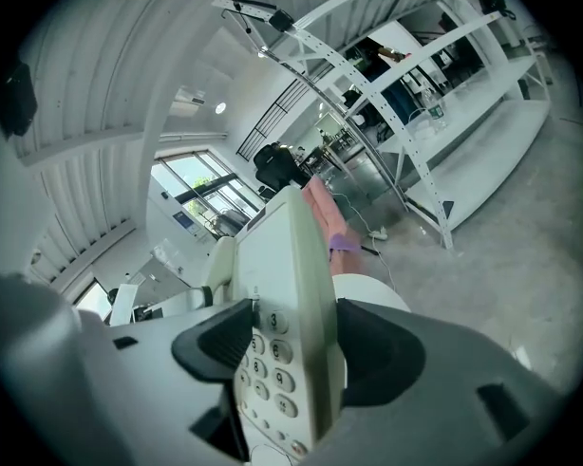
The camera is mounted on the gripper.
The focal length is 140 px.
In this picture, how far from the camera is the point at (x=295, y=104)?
476 cm

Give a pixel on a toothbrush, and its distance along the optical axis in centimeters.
not in this picture

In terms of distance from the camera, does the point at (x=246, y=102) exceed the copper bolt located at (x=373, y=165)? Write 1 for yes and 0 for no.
copper bolt not found

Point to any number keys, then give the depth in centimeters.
(x=274, y=356), 8 cm

